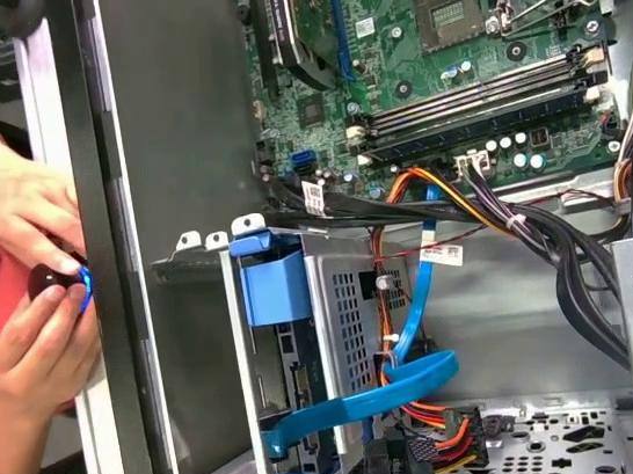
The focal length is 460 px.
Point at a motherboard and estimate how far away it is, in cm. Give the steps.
Location: (369, 87)
Endpoints: (254, 99), (612, 99)
Size in pixels = 612 - 254 = 358 px
Actual size ≈ 25.3 cm
Distance = focal length · actual size / size in pixels = 460 · 25.3 / 358 = 32.5 cm
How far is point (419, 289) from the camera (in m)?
0.26
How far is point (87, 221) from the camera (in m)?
0.21
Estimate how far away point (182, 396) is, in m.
0.23
